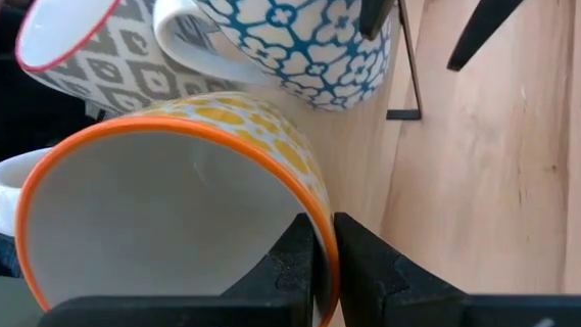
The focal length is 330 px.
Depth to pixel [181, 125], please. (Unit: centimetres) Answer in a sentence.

The distance between the lens and pixel [181, 125] is 7.7 cm.

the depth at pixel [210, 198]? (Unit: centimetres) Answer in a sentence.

The estimated depth of pixel [210, 198] from the camera is 14.2 cm.

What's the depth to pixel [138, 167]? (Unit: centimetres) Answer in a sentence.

From where the picture was taken, pixel [138, 167] is about 12.1 cm away.

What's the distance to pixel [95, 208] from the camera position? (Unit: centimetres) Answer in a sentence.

The distance between the lens and pixel [95, 208] is 11.2 cm.

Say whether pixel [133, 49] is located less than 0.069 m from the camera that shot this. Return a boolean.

False

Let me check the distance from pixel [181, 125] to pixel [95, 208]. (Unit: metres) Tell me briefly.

Straight-line distance, pixel [181, 125] to pixel [95, 208]: 0.059 m.

